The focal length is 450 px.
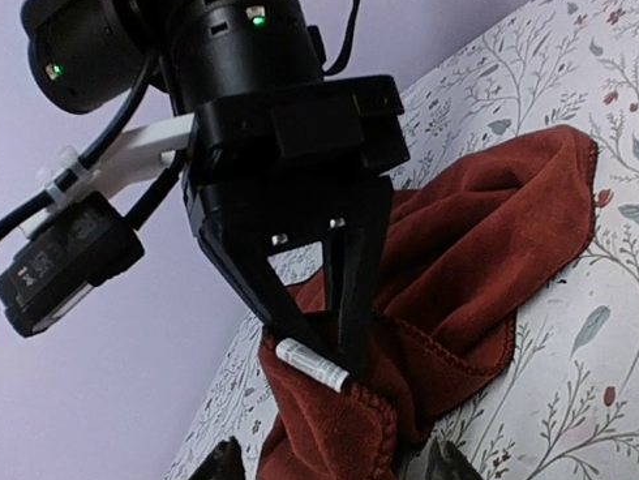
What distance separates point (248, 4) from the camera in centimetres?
14.3

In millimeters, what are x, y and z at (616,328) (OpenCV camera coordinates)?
(124, 37, 155)

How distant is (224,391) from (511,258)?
0.437 meters

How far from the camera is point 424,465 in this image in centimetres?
20.4

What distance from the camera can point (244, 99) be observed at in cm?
11.9

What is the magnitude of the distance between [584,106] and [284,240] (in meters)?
0.228

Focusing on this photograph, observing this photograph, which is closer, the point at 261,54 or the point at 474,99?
the point at 261,54

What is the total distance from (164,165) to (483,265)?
6.57 inches

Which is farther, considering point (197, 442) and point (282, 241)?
point (197, 442)

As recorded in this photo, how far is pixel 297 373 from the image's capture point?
14.4 centimetres

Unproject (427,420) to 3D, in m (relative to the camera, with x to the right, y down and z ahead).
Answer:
(0.057, 0.097, 0.219)

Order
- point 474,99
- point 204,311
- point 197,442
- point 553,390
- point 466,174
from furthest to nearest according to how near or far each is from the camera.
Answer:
point 204,311 → point 197,442 → point 474,99 → point 466,174 → point 553,390

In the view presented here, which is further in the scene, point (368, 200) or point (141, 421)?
point (141, 421)

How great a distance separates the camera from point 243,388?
49.1 cm

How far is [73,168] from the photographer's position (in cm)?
12.5

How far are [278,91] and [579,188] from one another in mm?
160

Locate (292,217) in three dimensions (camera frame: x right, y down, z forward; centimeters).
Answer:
(-0.9, -0.8, 14.7)

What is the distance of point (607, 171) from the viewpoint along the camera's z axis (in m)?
0.205

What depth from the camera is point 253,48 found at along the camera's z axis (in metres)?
0.142

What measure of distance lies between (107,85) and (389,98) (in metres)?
0.130

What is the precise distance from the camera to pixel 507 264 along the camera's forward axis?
212mm

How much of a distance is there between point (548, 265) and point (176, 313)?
22.02 inches

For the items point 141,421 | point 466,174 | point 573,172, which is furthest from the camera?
point 141,421
